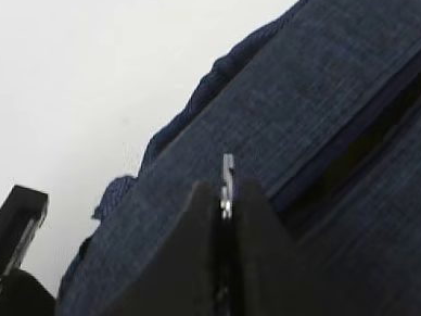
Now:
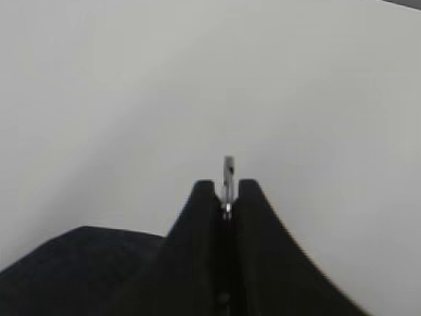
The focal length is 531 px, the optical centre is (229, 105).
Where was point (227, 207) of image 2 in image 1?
on the gripper
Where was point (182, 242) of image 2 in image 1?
on the gripper
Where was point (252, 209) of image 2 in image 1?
on the gripper
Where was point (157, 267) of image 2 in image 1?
on the gripper
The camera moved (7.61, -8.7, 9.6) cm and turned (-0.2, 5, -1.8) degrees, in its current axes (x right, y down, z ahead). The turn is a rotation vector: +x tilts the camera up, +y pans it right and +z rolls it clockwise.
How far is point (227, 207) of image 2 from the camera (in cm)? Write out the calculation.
In image 1: it moves with the camera, so can't triangulate
Estimated depth ~ 10.4 cm
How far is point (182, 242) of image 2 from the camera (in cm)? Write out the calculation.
In image 1: it moves with the camera, so can't triangulate
Estimated depth ~ 9.0 cm
